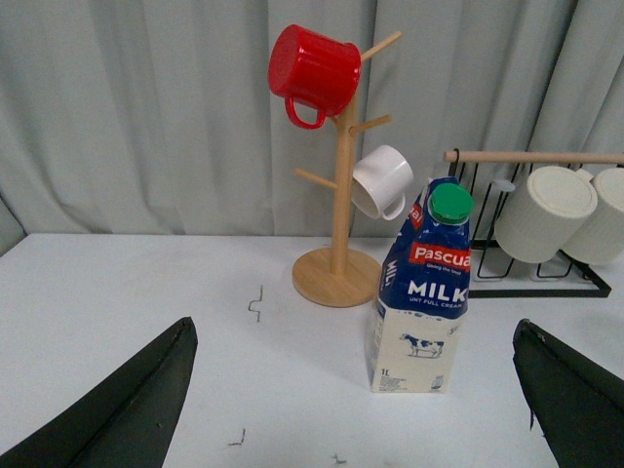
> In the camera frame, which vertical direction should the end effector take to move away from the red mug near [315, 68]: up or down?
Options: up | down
down
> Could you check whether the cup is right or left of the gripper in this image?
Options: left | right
right
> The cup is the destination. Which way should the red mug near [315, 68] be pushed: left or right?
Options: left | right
right
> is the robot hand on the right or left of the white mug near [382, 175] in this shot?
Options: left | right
left
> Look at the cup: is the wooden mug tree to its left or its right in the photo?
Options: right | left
left
